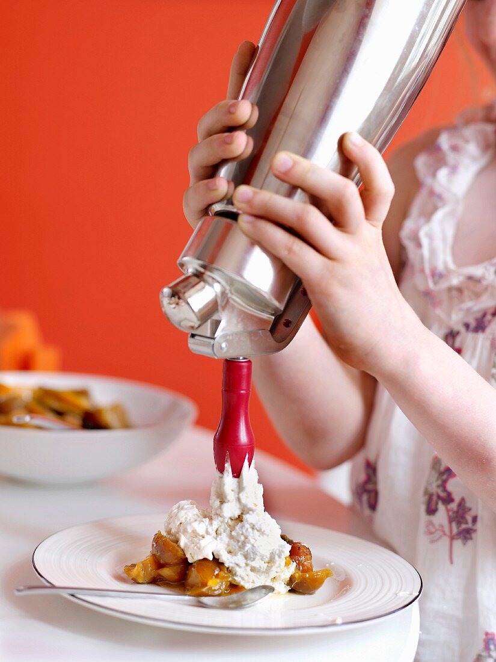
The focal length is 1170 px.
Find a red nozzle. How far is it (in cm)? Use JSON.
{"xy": [235, 418], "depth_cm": 64.3}
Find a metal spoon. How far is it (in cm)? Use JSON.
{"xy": [204, 602], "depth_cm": 60.3}
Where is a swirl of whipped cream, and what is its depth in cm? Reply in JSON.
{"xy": [234, 531], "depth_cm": 63.7}
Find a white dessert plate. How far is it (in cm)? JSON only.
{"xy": [276, 614], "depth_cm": 59.5}
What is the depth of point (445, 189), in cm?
88.8
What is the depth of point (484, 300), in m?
0.817
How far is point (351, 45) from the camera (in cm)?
59.0
